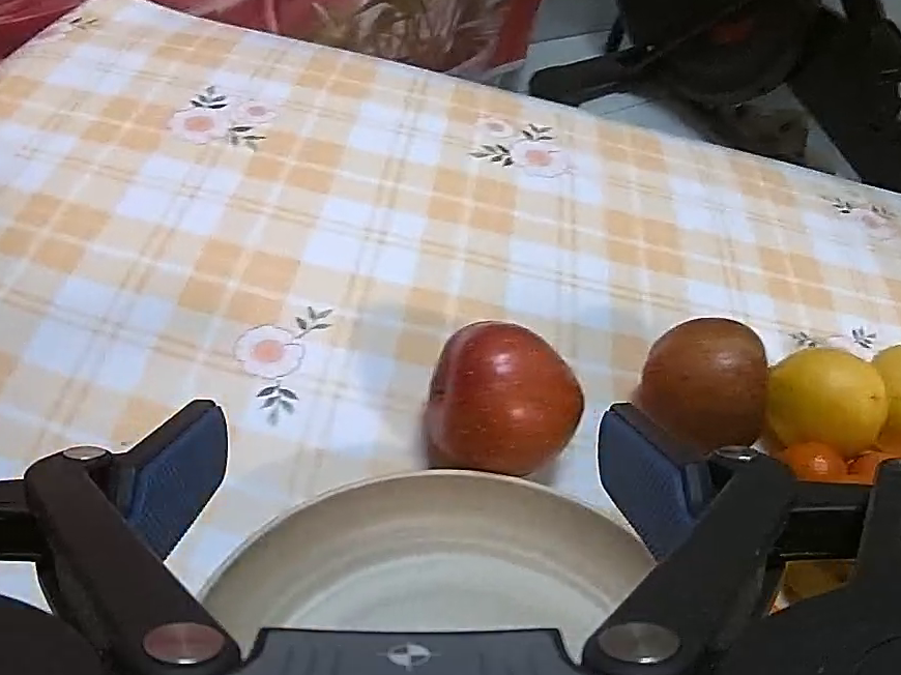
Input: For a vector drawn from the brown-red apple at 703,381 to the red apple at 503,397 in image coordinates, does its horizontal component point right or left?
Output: left
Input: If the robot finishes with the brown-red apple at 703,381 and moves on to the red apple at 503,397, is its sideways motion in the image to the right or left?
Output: left
